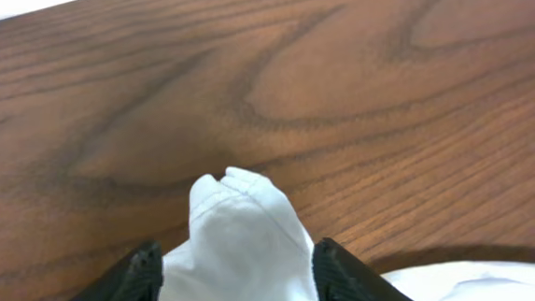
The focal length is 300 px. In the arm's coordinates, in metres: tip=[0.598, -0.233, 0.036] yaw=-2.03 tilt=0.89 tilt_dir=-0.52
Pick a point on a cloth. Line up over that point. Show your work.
Cloth: at (237, 272)
Going straight down, the gripper lands at: (231, 259)
Error right in the picture ≈ 0.002 m
Error up in the picture ≈ -0.004 m
Picture right, in the arm's axes = (cos(yaw), sin(yaw)) = (cos(-2.03), sin(-2.03)) = (-0.443, -0.896)
Picture up, in the arm's axes = (-sin(yaw), cos(yaw)) = (0.896, -0.443)
Move = error right × picture right + error up × picture up = 0.002 × (-0.443, -0.896) + (-0.004) × (0.896, -0.443) = (-0.004, 0.000) m
Target = tip + move = (0.598, -0.233) + (-0.004, 0.000) = (0.594, -0.233) m
Distance to move = √((-0.004)² + 0.000²) = 0.004 m
Lined up before the move (within 0.02 m)? 0.004 < 0.02, so yes
